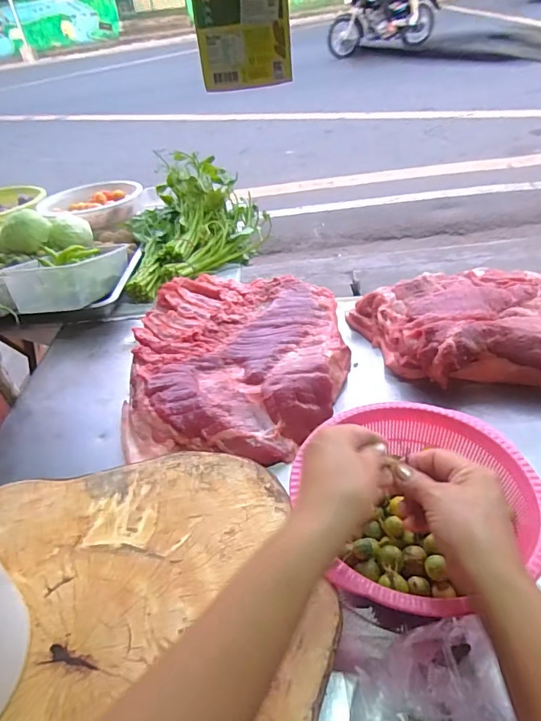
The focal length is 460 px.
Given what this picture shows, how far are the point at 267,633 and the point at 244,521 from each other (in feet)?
0.55

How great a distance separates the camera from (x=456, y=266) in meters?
2.34

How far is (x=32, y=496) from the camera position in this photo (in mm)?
473

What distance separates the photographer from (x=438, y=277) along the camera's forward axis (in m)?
0.78

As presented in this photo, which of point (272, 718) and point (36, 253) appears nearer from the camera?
point (272, 718)

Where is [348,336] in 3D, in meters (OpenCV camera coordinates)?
(0.137, -0.042, 0.804)

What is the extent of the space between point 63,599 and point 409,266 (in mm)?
2321

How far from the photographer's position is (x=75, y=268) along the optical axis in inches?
31.87

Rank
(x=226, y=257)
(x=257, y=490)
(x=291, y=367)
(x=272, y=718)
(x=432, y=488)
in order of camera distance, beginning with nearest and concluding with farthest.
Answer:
(x=272, y=718) < (x=432, y=488) < (x=257, y=490) < (x=291, y=367) < (x=226, y=257)

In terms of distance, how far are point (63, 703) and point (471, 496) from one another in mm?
336

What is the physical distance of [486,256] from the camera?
2367 millimetres

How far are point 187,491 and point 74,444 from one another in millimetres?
269

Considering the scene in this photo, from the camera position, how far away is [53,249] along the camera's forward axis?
1006mm

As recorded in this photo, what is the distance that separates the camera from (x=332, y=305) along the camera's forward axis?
0.79 m

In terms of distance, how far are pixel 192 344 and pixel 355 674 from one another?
480 mm

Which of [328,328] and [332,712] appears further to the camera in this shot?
[328,328]

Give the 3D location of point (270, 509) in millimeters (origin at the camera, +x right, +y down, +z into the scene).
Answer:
(0, 146, 447)

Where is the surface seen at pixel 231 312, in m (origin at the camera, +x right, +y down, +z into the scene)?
(-0.064, -0.081, 0.766)

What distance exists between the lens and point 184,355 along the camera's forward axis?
700mm

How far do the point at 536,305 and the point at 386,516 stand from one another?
1.440ft

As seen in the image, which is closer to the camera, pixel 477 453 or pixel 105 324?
pixel 477 453

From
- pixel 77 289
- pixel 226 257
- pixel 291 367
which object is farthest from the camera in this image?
pixel 226 257

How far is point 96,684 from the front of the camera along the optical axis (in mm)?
340
